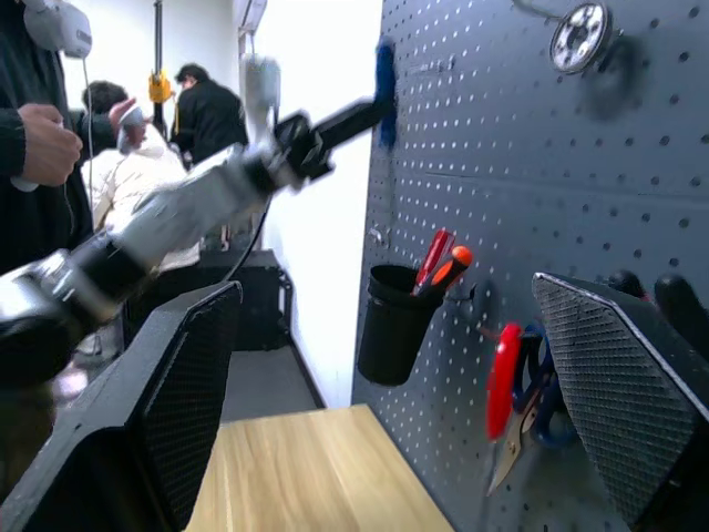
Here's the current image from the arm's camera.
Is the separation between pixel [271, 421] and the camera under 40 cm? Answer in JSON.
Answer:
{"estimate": false}
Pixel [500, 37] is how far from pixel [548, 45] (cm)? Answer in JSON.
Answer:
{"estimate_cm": 7.1}
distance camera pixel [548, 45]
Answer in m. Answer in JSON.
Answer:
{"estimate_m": 0.343}
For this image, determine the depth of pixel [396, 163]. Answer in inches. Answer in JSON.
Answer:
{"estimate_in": 24.8}
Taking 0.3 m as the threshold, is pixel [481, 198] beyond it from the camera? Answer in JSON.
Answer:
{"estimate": true}
